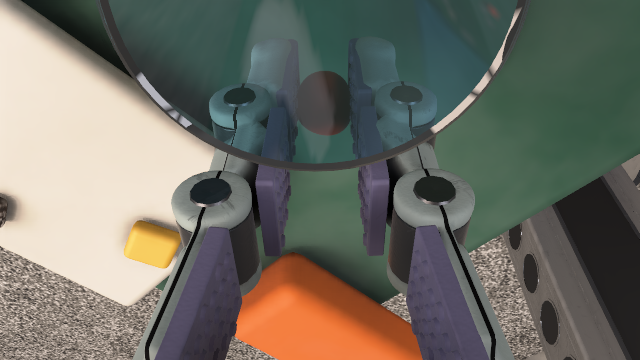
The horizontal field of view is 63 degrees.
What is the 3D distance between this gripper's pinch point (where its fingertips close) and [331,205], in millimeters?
98

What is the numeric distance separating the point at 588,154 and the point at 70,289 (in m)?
1.724

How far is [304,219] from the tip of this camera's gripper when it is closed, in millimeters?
106

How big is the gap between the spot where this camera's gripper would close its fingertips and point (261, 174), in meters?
0.042

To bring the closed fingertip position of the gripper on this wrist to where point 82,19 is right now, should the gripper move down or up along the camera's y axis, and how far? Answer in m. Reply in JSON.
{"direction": "up", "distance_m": 0.037}

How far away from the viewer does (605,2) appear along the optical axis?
0.171m

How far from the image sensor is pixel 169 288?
0.268 feet

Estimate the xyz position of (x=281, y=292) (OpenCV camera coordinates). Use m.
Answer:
(-0.017, 0.050, 0.231)

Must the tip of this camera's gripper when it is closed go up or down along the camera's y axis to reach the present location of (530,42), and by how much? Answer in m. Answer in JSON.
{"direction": "up", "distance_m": 0.030}

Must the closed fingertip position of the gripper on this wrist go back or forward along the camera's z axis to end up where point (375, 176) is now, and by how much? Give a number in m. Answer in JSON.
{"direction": "back", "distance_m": 0.038}

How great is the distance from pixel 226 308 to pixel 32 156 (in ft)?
0.457

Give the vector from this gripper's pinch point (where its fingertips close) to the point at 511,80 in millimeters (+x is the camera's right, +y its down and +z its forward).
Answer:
(69, -18, 52)

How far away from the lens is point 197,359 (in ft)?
0.262

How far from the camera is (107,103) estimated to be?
0.178m

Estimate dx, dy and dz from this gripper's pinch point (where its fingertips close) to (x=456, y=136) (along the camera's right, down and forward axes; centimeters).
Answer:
(5.3, 0.1, 6.8)

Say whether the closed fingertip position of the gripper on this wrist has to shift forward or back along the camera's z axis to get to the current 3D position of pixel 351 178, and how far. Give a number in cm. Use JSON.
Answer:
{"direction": "forward", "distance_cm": 8.3}

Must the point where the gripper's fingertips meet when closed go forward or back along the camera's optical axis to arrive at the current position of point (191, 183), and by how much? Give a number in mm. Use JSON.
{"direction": "back", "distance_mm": 40}

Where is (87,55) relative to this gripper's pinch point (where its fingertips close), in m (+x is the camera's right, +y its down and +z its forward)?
(-0.078, -0.023, 0.032)

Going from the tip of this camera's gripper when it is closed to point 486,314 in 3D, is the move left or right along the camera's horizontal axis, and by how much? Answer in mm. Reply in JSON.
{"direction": "right", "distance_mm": 24}

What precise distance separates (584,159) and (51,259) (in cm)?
23.3
